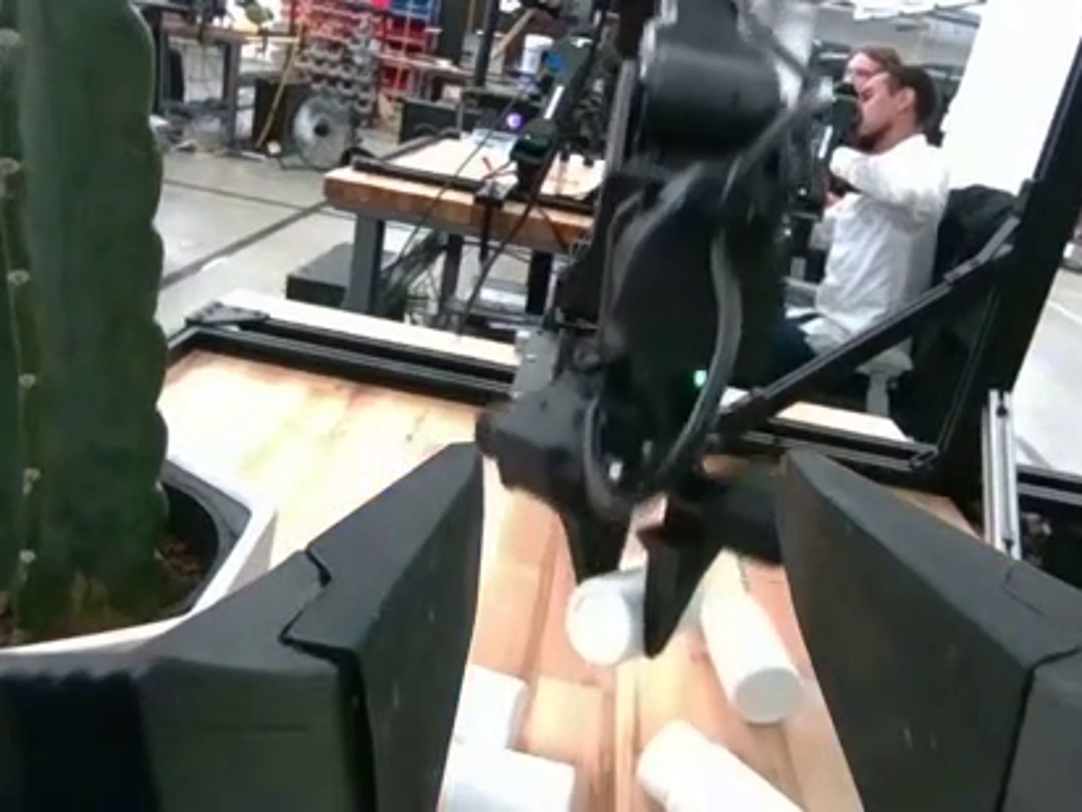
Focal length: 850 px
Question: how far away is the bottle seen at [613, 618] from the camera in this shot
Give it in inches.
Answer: It's 15.7 inches away.

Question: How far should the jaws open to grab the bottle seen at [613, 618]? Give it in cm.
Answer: Something like 3.5 centimeters.

